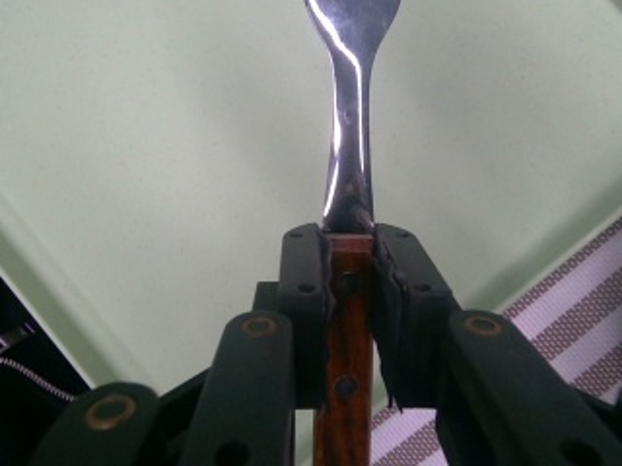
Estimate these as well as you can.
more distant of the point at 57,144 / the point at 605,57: the point at 57,144
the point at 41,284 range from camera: 19 cm
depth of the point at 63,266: 19 cm
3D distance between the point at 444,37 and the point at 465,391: 16 cm
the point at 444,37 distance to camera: 17 cm
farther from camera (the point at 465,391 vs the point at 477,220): the point at 477,220
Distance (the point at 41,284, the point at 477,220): 19 cm
